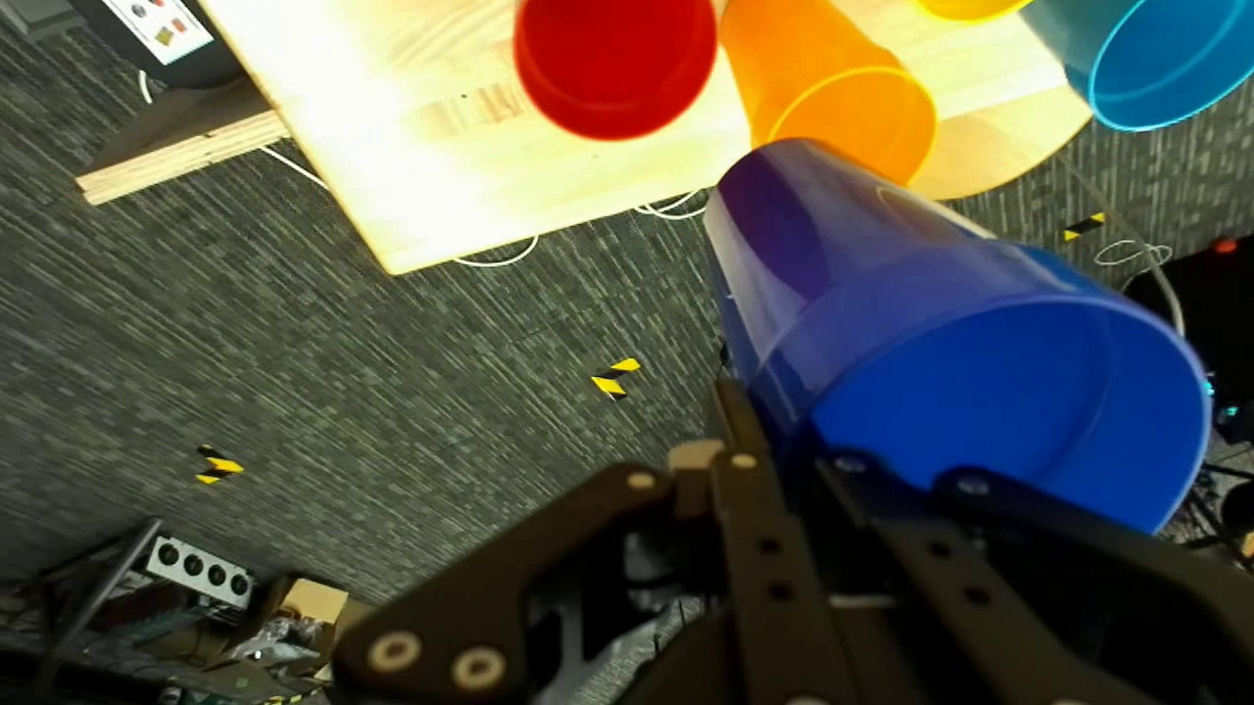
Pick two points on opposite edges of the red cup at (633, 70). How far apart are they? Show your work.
Physical size ≈ 8.7 cm
Edges: (517, 70), (710, 70)
Size in the image = 710 - 517 = 193 px
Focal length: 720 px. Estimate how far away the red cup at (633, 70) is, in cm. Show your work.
Depth = focal length × physical size / size in the image = 720 × 8.7 / 193 = 32.5 cm
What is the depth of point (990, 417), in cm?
18.9
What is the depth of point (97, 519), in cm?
247.6
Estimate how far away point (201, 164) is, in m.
0.877
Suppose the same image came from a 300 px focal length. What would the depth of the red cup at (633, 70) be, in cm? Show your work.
Depth = focal length × physical size / size in the image = 300 × 8.7 / 193 = 13.5 cm
